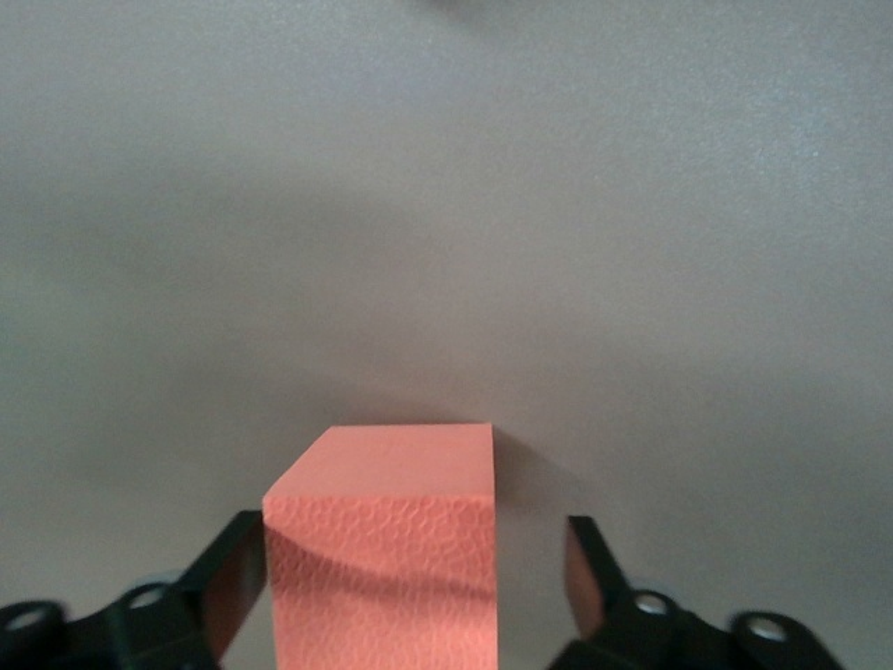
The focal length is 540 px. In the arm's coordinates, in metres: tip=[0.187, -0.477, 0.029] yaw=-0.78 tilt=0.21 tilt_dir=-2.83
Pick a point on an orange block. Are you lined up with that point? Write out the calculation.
Orange block: pixel (384, 545)
Spot straight below the gripper: (416, 545)
Offset right in the picture ≈ -0.002 m
Offset up in the picture ≈ 0.023 m
Picture right, in the arm's axes = (cos(yaw), sin(yaw)) = (cos(-0.78), sin(-0.78)) = (0.711, -0.703)
Picture up, in the arm's axes = (-sin(yaw), cos(yaw)) = (0.703, 0.711)
Move = offset right × picture right + offset up × picture up = -0.002 × (0.711, -0.703) + 0.023 × (0.703, 0.711) = (0.015, 0.018) m
Target = tip + move = (0.187, -0.477) + (0.015, 0.018) = (0.202, -0.459) m
Distance to move = √(0.015² + 0.018²) = 0.023 m
Lined up (within 0.02 m)? 0.023 ≥ 0.02, so no
